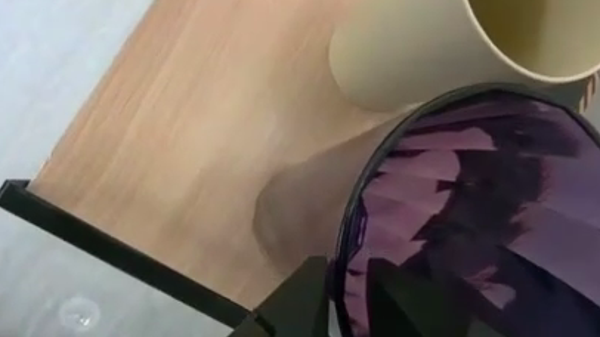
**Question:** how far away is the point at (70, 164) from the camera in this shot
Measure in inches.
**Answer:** 9.0 in

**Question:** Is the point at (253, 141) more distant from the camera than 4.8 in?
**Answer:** yes

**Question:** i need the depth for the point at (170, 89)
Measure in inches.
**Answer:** 9.5 in

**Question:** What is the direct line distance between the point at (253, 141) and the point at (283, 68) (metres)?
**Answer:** 0.043 m

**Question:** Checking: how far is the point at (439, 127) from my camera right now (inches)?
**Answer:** 5.3 in

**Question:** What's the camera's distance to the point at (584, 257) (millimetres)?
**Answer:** 130 mm

